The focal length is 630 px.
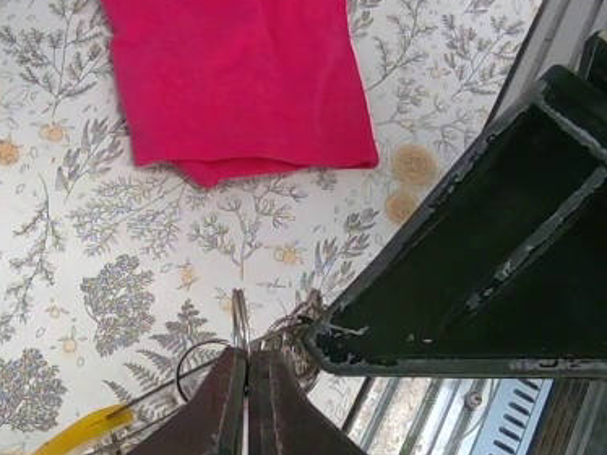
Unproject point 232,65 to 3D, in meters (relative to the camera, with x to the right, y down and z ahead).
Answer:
(-0.056, -0.125, 0.502)

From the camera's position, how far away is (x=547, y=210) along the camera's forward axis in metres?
0.142

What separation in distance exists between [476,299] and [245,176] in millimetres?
354

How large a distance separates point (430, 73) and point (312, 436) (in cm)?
53.2

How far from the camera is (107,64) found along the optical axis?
1.674 feet

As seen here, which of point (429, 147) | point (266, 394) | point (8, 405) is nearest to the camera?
point (266, 394)

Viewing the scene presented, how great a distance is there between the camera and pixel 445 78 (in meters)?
0.584

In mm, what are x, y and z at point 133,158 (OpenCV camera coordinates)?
(-131, -53, 486)

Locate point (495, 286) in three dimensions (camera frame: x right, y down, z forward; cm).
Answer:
(4.3, 1.4, 14.4)

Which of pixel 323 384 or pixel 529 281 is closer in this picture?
pixel 529 281

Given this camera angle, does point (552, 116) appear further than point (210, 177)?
No

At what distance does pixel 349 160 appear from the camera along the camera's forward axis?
0.519m

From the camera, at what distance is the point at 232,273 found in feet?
1.549

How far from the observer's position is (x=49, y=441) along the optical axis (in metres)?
0.400

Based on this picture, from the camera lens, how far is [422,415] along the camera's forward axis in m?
0.468

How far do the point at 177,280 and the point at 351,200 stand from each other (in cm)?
15.5

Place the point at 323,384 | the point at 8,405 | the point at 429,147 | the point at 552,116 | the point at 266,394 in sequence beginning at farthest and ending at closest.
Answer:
the point at 429,147, the point at 323,384, the point at 8,405, the point at 552,116, the point at 266,394

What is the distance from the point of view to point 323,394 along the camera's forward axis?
45.6cm

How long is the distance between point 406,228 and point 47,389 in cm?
34.6

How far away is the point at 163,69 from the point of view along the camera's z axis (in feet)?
1.610

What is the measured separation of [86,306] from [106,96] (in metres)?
0.171

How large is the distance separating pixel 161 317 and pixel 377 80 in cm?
27.9

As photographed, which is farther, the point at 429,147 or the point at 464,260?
the point at 429,147
